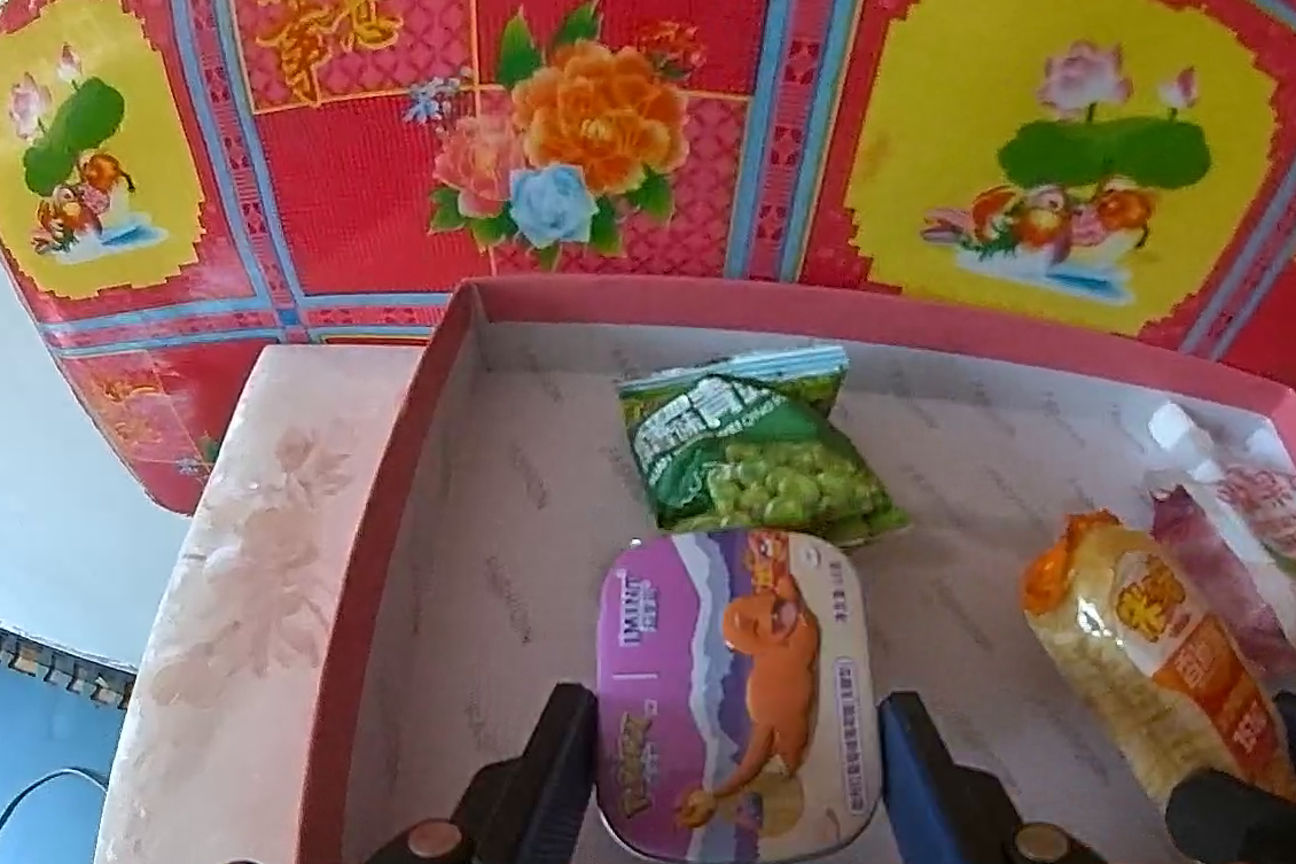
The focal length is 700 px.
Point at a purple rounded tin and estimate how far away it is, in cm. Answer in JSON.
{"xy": [727, 694], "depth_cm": 11.2}
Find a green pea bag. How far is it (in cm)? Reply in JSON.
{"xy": [762, 453], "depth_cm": 15.0}
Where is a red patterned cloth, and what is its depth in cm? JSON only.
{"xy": [647, 29], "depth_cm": 12.4}
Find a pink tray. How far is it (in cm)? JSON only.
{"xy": [383, 545], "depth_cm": 13.0}
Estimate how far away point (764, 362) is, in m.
0.16
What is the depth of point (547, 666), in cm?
14.4
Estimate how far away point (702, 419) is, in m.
0.16
